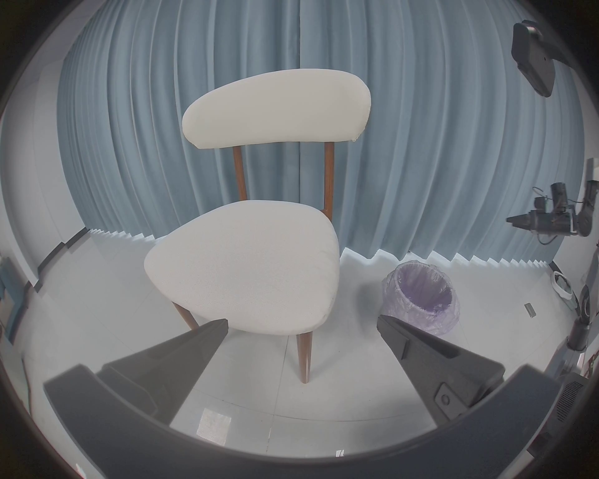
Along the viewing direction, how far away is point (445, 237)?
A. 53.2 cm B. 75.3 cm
B
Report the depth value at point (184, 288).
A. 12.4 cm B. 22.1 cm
B
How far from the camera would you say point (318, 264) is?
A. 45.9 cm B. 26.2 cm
B
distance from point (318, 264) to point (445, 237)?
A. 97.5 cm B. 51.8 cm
A
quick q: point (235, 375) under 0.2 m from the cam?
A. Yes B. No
B
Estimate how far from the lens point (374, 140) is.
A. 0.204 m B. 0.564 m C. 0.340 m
B
